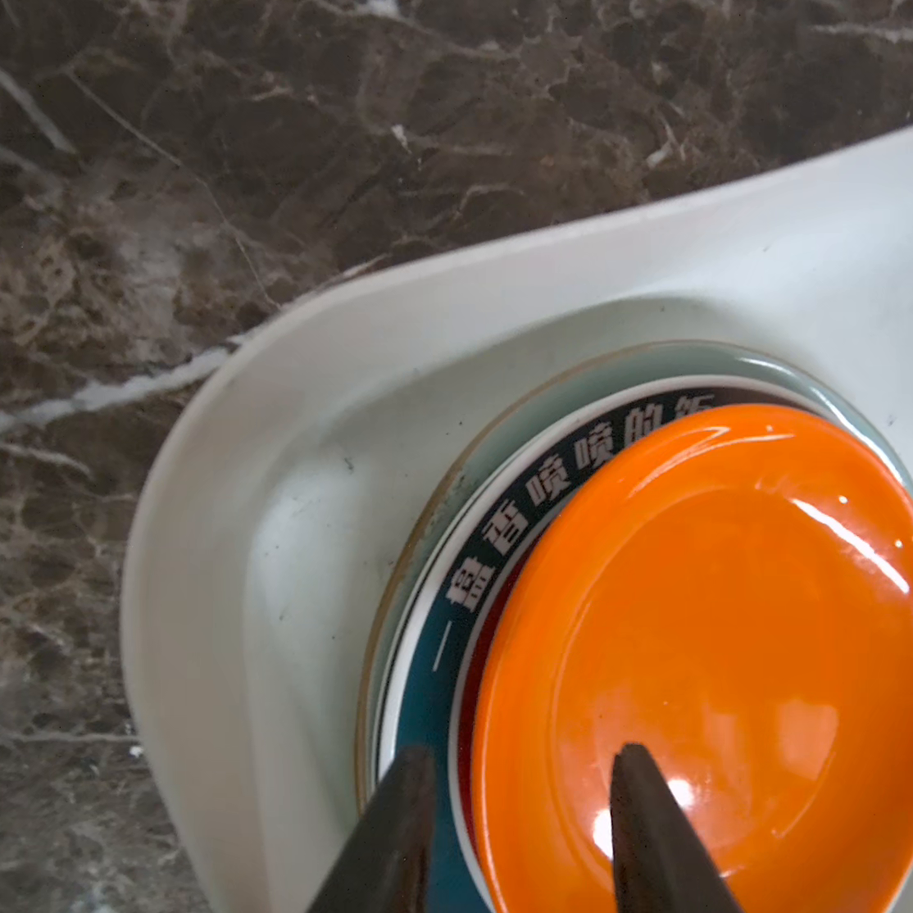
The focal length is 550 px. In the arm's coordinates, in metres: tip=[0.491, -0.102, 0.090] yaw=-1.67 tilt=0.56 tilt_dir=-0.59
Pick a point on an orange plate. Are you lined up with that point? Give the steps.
Orange plate: pixel (727, 618)
Where the gripper would land: (481, 719)
Gap right in the image ≈ 0.071 m
Gap up in the image ≈ 0.013 m
Image right, in the arm's axes = (cos(yaw), sin(yaw)) = (cos(-1.67), sin(-1.67)) = (-0.099, -0.995)
Image up, in the arm's axes = (-sin(yaw), cos(yaw)) = (0.995, -0.099)
Move = gap right × image right + gap up × image up = 0.071 × (-0.099, -0.995) + 0.013 × (0.995, -0.099) = (0.006, -0.072) m
Goal = tip + move = (0.491, -0.102) + (0.006, -0.072) = (0.497, -0.174) m
Length of the move = √(0.006² + (-0.072)²) = 0.072 m
Lined up (within 0.02 m)? 0.072 ≥ 0.02, so no
